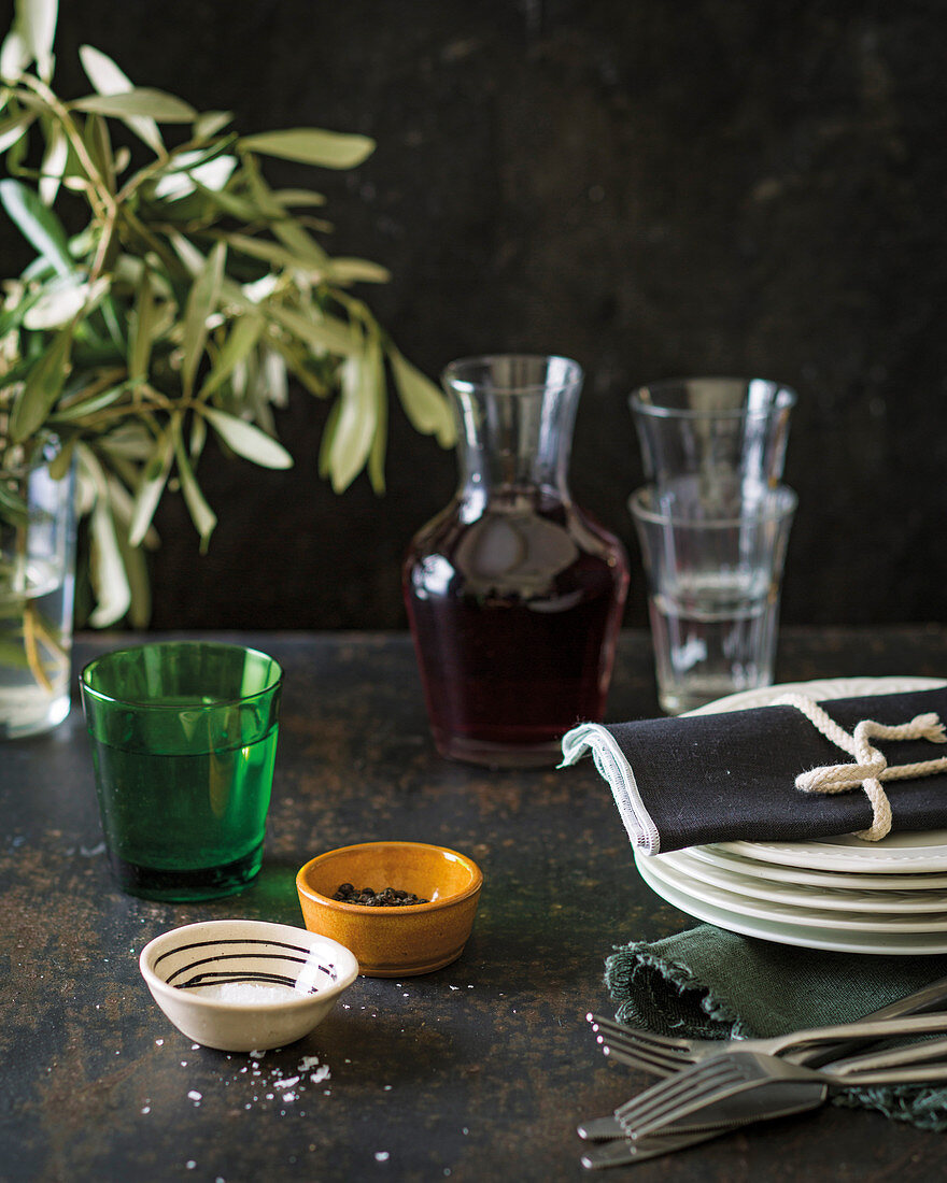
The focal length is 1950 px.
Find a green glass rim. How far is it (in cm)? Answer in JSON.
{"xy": [172, 706], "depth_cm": 77.4}
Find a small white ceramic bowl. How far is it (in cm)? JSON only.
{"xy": [245, 982], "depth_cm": 70.8}
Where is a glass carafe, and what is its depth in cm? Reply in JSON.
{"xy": [513, 572], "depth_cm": 91.6}
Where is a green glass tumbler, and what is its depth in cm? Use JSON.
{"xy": [184, 765], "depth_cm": 78.2}
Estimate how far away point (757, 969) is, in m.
0.725
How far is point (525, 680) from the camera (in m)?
0.923
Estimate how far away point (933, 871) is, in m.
0.719
